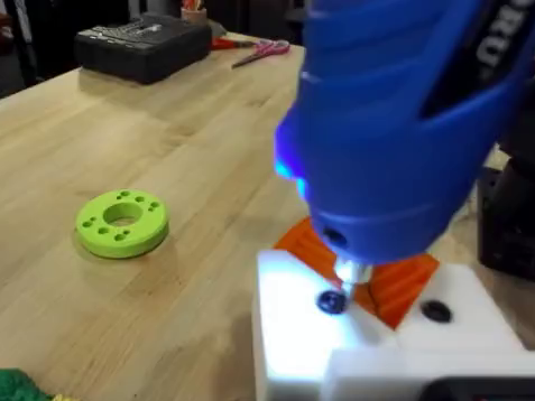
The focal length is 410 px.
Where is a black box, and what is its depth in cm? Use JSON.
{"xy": [138, 50], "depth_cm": 69.3}
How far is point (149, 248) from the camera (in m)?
0.39
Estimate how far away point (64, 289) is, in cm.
35.5
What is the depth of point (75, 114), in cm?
61.7
